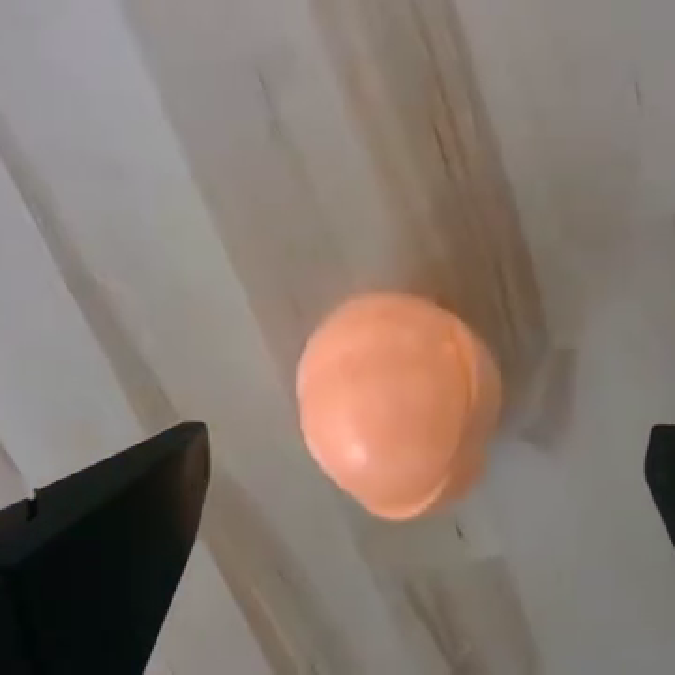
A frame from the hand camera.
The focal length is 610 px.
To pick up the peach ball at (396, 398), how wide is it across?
59 mm
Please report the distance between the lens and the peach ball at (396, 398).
147 mm
